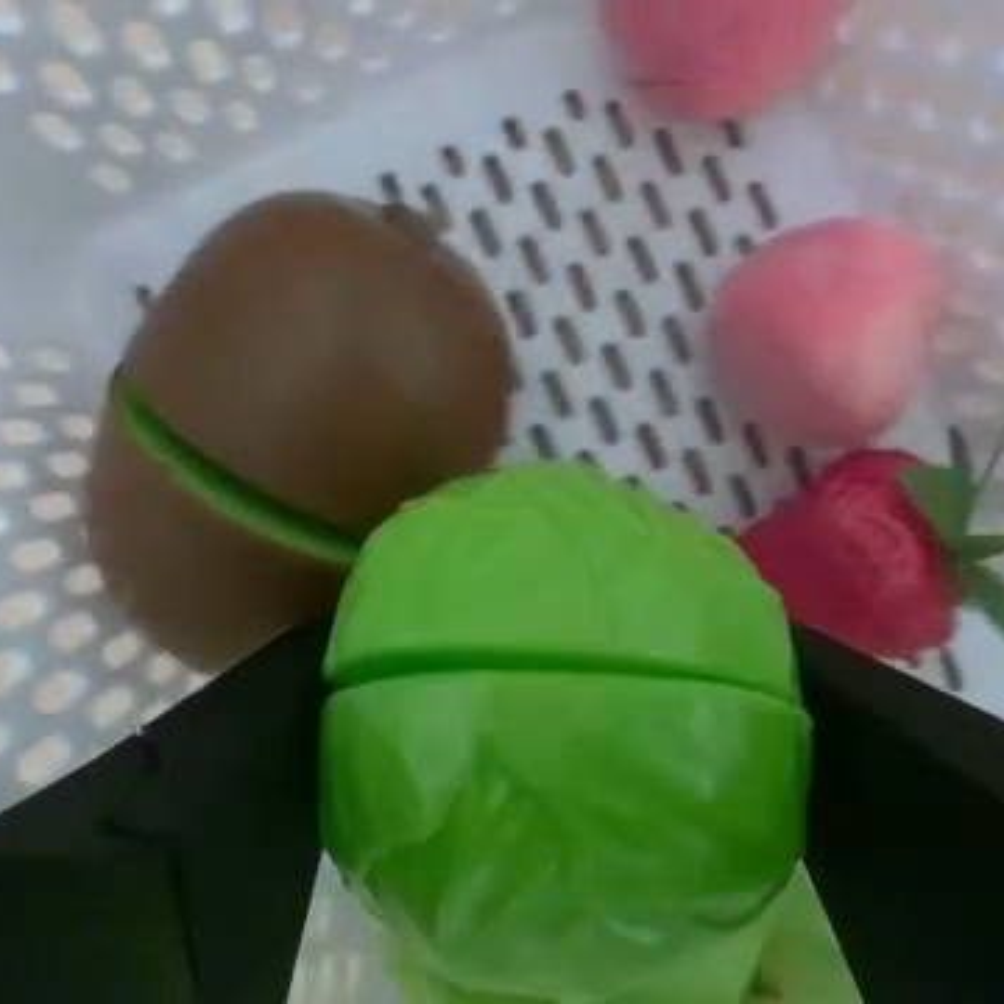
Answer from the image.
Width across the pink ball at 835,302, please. I'd put it at 0.030 m.
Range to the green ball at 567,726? Roughly 0.073 m from the viewpoint.
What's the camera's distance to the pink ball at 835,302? About 0.124 m from the camera.
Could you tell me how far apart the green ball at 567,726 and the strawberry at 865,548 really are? The distance is about 0.072 m.
